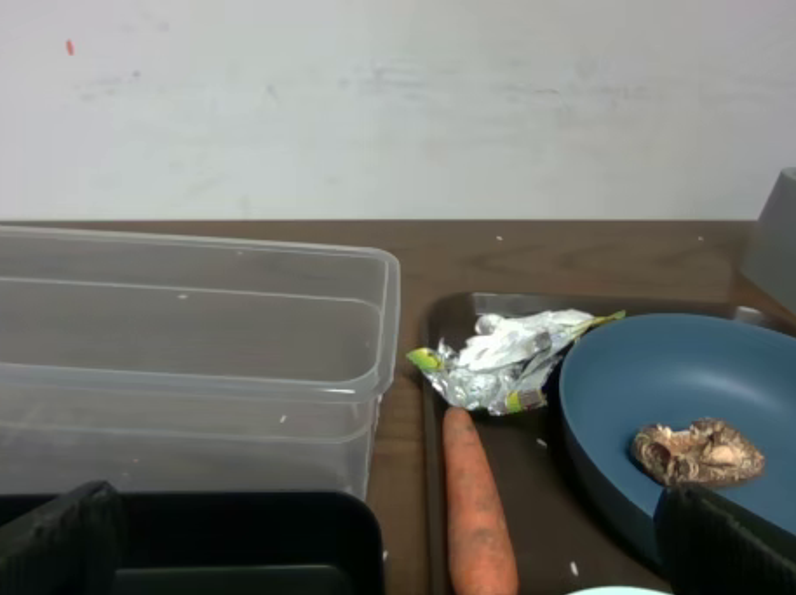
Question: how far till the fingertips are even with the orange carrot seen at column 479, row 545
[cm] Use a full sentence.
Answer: The forward offset of the orange carrot seen at column 479, row 545 from the gripper's fingertips along the approach axis is 10.6 cm.

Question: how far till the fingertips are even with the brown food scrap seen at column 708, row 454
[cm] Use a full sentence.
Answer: The forward offset of the brown food scrap seen at column 708, row 454 from the gripper's fingertips along the approach axis is 16.4 cm.

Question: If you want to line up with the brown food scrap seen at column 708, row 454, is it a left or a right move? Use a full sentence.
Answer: Aligning the TCP with the brown food scrap seen at column 708, row 454 requires a shift to the right.

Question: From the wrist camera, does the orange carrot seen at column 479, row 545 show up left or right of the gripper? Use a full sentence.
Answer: Relative to the gripper, the orange carrot seen at column 479, row 545 is on the right.

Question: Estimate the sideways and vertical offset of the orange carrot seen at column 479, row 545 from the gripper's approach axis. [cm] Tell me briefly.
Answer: You'd move 3.7 cm to the right and 12.7 cm down.

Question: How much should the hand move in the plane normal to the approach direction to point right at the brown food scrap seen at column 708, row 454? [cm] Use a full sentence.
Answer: It's 16.5 cm to the right and 12.6 cm down in the gripper's frame.

